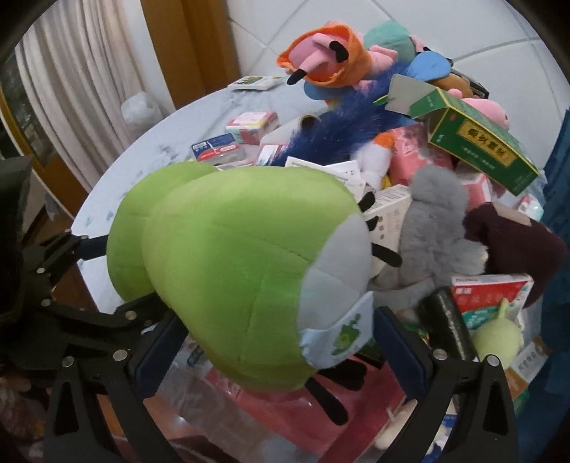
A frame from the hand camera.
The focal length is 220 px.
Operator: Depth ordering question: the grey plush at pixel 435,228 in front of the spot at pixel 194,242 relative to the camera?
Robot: No
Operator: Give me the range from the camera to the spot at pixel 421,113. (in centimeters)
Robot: About 16.0 centimeters.
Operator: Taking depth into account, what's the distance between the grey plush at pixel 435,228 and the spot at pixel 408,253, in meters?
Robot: Around 0.036 meters.
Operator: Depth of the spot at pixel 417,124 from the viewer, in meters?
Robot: 0.197 meters from the camera.
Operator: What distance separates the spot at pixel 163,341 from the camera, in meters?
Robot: I'd say 0.078 meters.
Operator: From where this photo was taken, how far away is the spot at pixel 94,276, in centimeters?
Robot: 27.6 centimeters, roughly.
